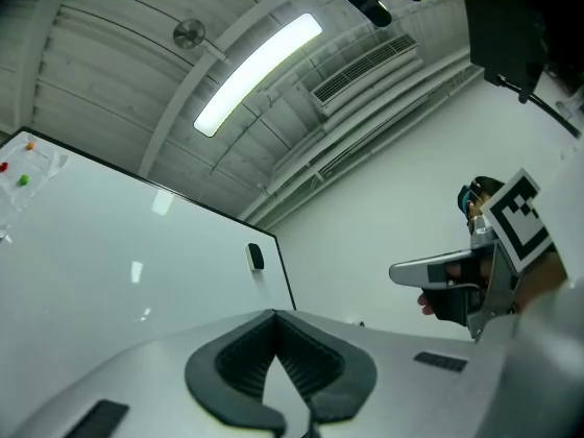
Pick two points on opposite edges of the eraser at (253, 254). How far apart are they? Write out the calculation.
True span ≈ 11.6 cm
Endpoints: (251, 243), (258, 270)
Span in pixels = sqrt((258 - 251)^2 + (270 - 243)^2) = 28 px
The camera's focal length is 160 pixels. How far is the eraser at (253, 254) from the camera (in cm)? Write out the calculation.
Depth = focal length * true span / span in pixels = 160 * 11.6 / 28 = 66.3 cm
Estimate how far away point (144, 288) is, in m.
0.296
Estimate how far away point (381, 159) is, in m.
1.469
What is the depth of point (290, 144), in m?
1.645
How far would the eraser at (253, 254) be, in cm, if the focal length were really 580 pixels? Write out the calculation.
Depth = focal length * true span / span in pixels = 580 * 11.6 / 28 = 240.3 cm
